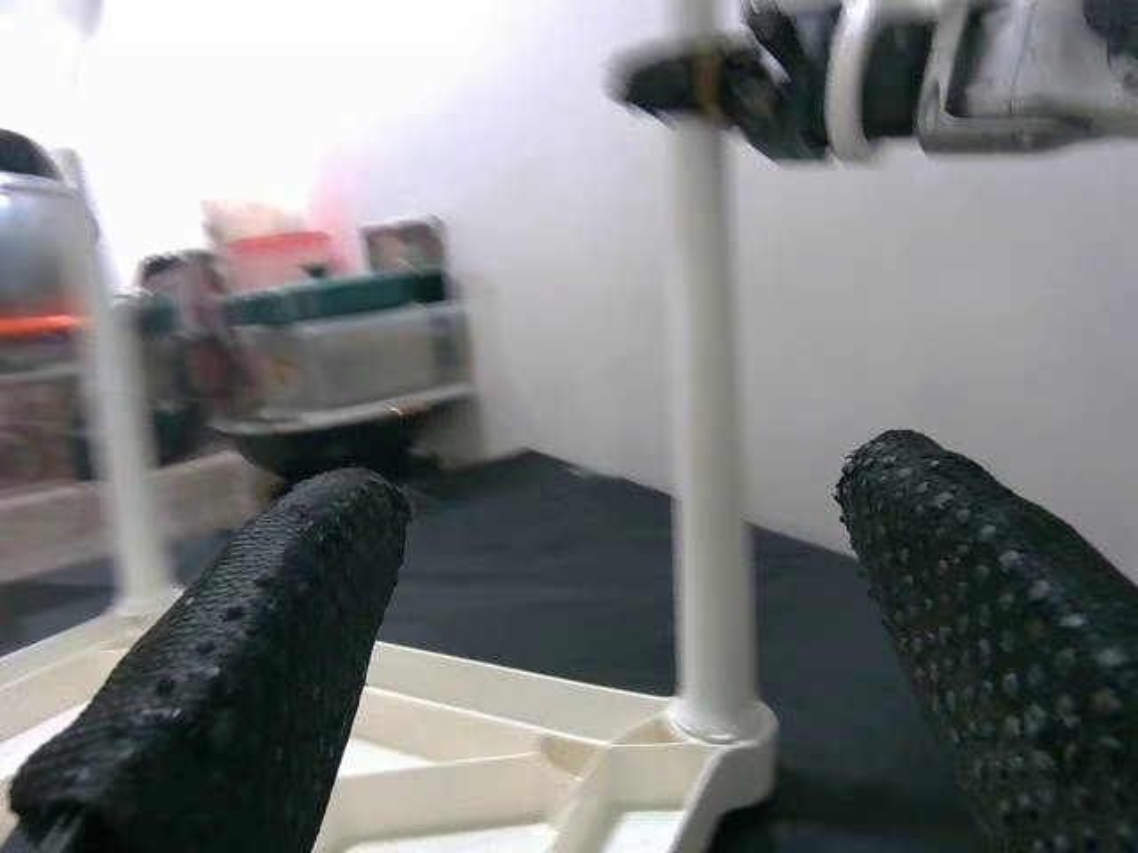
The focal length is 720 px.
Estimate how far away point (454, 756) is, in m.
0.431
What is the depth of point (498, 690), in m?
0.453
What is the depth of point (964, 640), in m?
0.073
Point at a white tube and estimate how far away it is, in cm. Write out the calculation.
Pixel: (717, 702)
Edges: (709, 123), (715, 739)
Size in the image = √((715 − 709)² + (739 − 123)²) = 616 px
Physical size ≈ 32.7 cm
Distance = focal length × physical size ÷ size in the image = 720 × 32.7 ÷ 616 = 38.2 cm
